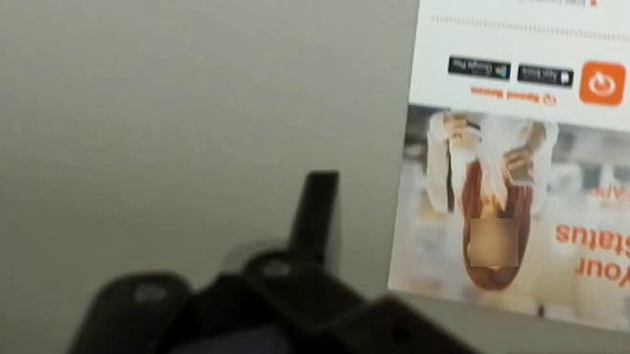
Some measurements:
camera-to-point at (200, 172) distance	83.6 centimeters
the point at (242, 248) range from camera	83.4 centimeters
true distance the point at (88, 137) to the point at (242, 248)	23.0 centimeters
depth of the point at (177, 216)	85.3 centimeters
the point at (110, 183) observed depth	87.4 centimeters
